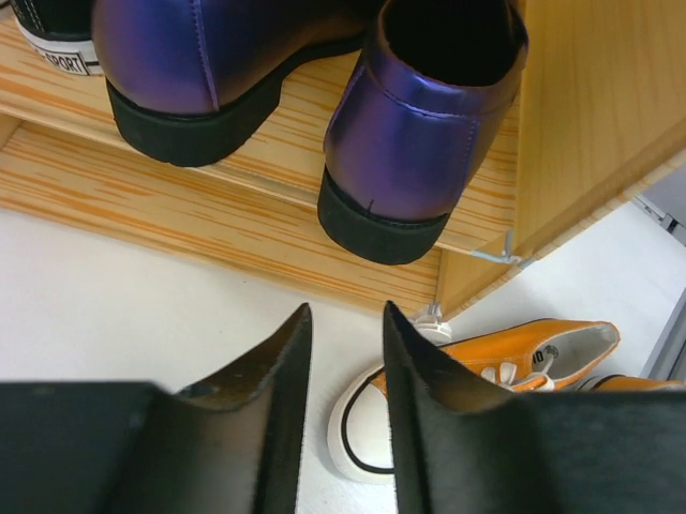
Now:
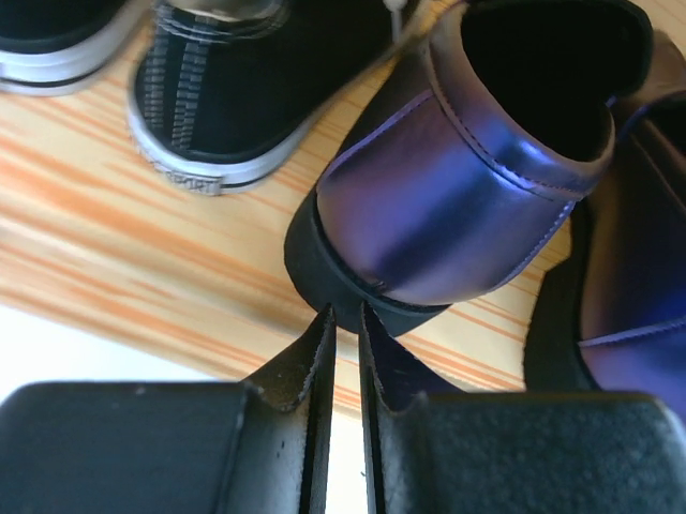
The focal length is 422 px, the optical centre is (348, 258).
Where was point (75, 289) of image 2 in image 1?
[56, 198]
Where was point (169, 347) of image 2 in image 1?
[129, 237]
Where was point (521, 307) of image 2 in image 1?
hidden
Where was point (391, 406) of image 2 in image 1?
on the gripper
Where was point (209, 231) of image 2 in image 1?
[88, 97]
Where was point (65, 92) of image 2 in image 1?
out of view
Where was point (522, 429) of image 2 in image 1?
on the gripper
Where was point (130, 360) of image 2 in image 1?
[99, 247]
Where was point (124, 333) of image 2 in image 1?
[94, 228]
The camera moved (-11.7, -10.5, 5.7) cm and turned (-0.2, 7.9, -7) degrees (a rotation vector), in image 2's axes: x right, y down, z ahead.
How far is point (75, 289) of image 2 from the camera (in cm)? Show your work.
Same point in image 1: (56, 198)
Lens distortion: small
With the camera's turn undone = (56, 198) rotated by (0.2, -7.9, 7) degrees = (-29, 146)
Shift in y = 146 - 289 = -143 px
Pixels from centre = 146 - 258 = -112 px
Depth = (focal length * move down - pixels from centre * move ahead) / shift = (422 * (-10.5) - (-112) * 5.7) / (-143) = (-4431 - (-638.4)) / (-143) = -3792.6 / (-143) = 26.5 cm
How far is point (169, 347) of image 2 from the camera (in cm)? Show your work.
Same point in image 1: (129, 237)
Lens distortion: small
With the camera's turn undone = (129, 237) rotated by (0.2, -7.9, 7) degrees = (54, 201)
Shift in y = 201 - 347 = -146 px
Pixels from centre = 201 - 258 = -57 px
Depth = (focal length * move down - pixels from centre * move ahead) / shift = (422 * (-10.5) - (-57) * 5.7) / (-146) = (-4431 - (-324.9)) / (-146) = -4106.1 / (-146) = 28.1 cm
